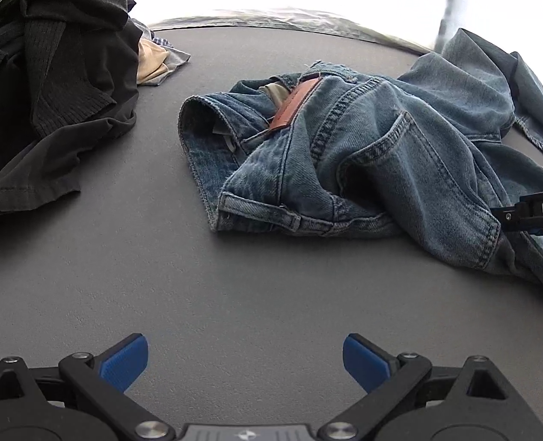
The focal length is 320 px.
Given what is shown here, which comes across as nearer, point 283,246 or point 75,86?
point 283,246

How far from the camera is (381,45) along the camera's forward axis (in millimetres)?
540

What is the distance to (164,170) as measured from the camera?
28.1 cm

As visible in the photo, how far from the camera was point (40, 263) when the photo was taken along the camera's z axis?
0.697 feet

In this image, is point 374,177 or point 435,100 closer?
point 374,177

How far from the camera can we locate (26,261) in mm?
213

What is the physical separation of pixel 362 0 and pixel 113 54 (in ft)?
1.543

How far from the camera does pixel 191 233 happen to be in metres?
0.235

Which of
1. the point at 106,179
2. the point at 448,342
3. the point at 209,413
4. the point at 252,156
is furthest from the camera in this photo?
the point at 106,179

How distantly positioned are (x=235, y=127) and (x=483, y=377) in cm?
25.1

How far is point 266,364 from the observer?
0.175m

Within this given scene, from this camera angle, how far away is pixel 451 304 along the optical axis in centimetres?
19.9

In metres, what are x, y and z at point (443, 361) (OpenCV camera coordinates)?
(0.117, 0.088, 0.173)

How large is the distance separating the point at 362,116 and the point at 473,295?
15.7 centimetres

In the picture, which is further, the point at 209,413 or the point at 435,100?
the point at 435,100

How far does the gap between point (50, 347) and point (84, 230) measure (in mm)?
104

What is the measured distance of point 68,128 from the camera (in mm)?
246

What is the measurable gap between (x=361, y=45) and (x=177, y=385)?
60.8 centimetres

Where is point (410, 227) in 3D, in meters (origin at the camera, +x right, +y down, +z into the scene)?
(0.106, 0.003, 0.226)

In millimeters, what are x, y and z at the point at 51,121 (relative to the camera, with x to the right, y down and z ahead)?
(-219, -110, 257)

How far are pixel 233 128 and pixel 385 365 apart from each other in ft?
0.739

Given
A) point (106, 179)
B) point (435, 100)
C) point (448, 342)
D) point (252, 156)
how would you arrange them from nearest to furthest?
1. point (448, 342)
2. point (252, 156)
3. point (106, 179)
4. point (435, 100)

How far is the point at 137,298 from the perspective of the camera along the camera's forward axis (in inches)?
7.83
